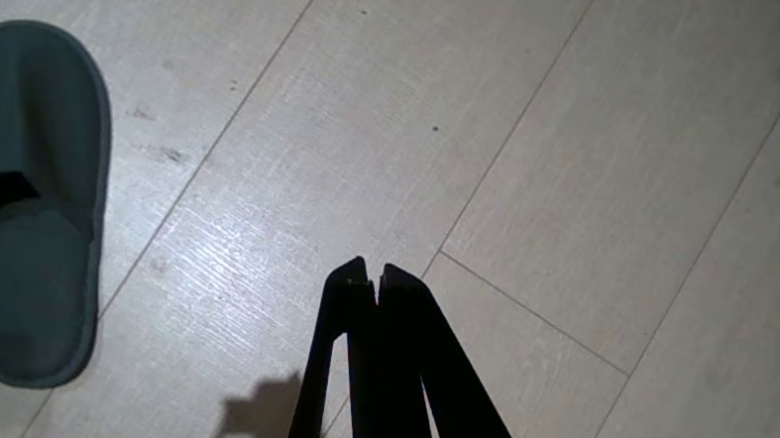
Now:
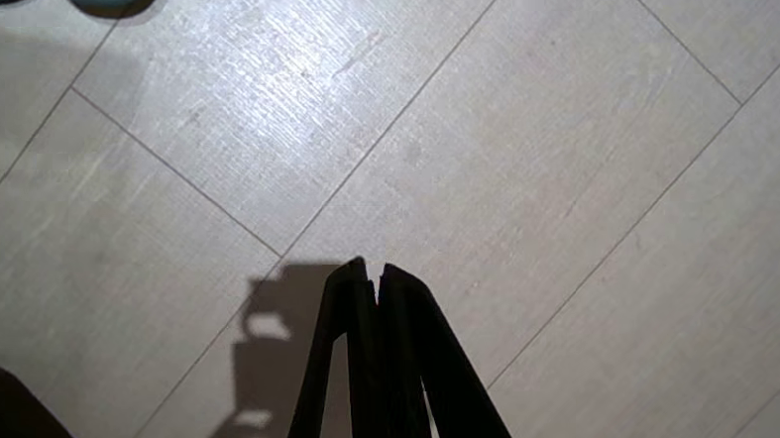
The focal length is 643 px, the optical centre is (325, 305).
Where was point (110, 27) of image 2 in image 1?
[45, 397]
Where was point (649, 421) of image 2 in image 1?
out of view
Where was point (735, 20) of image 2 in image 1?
[604, 308]
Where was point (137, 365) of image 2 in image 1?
out of view
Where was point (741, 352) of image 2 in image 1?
out of view
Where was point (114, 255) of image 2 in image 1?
out of view
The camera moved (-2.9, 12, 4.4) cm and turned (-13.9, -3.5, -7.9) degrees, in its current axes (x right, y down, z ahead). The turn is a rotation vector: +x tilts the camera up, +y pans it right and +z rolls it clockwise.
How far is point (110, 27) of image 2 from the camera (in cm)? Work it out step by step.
Match in image 1: (45, 397)
Lens distortion: small
With the camera's turn undone = (45, 397) rotated by (13.9, 3.5, 7.9) degrees = (91, 204)
Parallax in y = 204 - 27 = 177 px
Pixels from centre = 204 - 305 = -101 px
Depth = (focal length · move down - pixels from centre · move ahead) / parallax = (643 · 12 - (-101) · 4.4) / 177 = (7716 - (-444.4)) / 177 = 8160.4 / 177 = 46.1 cm
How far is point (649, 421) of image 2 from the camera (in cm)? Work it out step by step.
Match in image 1: out of view, so can't triangulate
Estimated depth ≈ 53.5 cm
